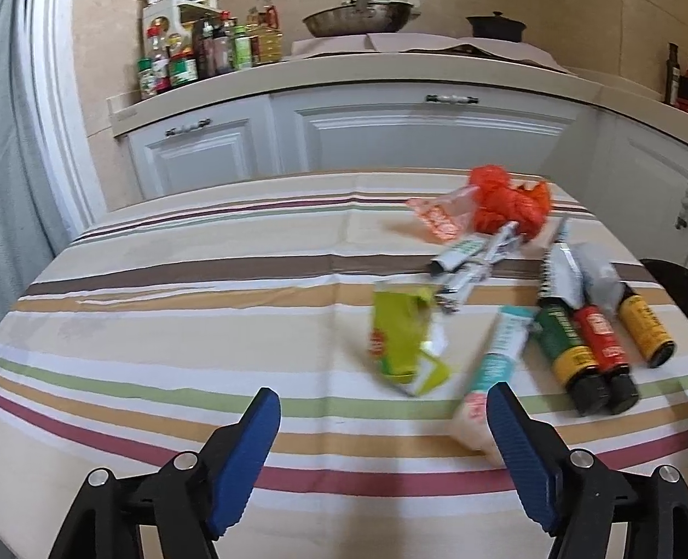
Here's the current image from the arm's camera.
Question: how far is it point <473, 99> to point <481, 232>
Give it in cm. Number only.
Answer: 49.8

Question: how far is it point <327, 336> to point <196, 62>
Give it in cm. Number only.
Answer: 81.1

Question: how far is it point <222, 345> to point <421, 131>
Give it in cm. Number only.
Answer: 66.0

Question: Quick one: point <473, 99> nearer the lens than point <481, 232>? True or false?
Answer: False

